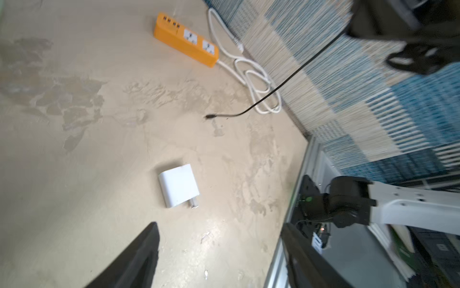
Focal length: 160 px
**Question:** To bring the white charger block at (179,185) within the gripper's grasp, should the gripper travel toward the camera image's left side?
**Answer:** yes

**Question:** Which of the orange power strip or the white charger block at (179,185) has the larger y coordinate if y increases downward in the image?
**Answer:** the white charger block

